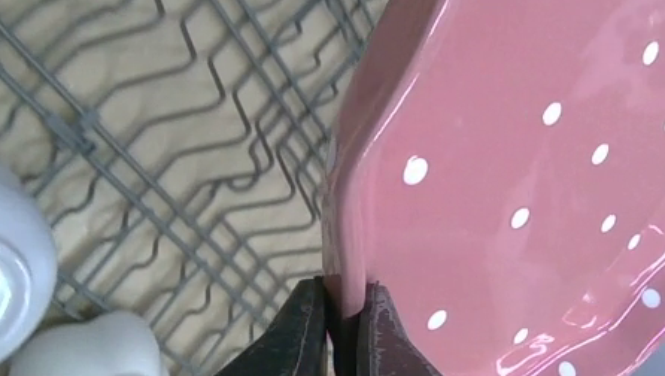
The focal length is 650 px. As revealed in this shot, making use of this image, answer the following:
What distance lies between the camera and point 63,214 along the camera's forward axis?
361mm

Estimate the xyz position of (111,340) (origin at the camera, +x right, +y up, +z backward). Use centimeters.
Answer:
(-12.4, -8.6, -37.2)

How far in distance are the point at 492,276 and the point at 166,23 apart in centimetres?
27.3

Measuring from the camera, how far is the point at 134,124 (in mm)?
379

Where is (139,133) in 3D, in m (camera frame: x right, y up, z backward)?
(-0.111, 0.031, -0.381)

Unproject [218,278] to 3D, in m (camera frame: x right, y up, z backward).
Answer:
(-0.077, -0.062, -0.449)

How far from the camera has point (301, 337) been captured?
10.4cm

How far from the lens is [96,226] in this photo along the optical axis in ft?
1.244

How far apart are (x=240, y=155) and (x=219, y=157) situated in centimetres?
1.7

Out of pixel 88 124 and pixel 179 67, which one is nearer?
pixel 88 124

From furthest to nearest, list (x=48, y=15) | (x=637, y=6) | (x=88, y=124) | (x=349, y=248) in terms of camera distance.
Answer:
(x=88, y=124) → (x=48, y=15) → (x=637, y=6) → (x=349, y=248)

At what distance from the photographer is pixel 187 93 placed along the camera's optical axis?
0.398 metres

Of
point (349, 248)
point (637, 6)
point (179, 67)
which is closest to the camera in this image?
point (349, 248)

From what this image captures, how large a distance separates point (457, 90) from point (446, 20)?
0.023 metres

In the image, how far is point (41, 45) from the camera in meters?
0.333

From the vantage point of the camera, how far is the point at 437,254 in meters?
0.154

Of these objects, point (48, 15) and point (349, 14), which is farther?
point (349, 14)

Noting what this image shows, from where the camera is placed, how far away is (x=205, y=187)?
1.399 ft

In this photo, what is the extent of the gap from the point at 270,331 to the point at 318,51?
37.4cm

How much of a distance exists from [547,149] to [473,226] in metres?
0.028

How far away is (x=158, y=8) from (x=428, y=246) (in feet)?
0.905

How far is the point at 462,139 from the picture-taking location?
139mm

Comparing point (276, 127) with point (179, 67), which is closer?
point (179, 67)
